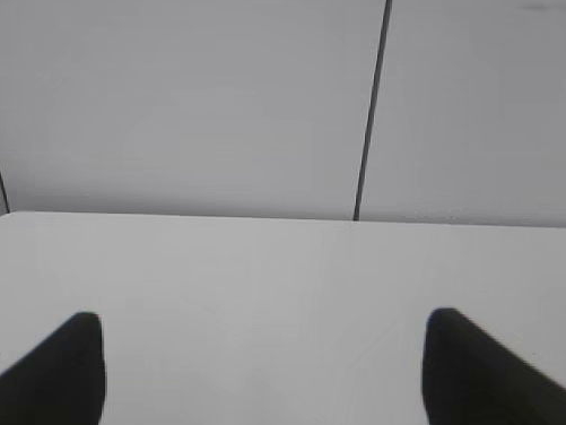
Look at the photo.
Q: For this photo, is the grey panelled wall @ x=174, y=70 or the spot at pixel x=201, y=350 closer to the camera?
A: It looks like the spot at pixel x=201, y=350 is nearer.
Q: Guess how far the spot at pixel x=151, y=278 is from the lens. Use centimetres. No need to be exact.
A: Approximately 50 cm.
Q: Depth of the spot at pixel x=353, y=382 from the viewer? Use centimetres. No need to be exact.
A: Depth: 41 cm.
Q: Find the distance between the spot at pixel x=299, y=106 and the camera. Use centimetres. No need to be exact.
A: That's 53 cm.
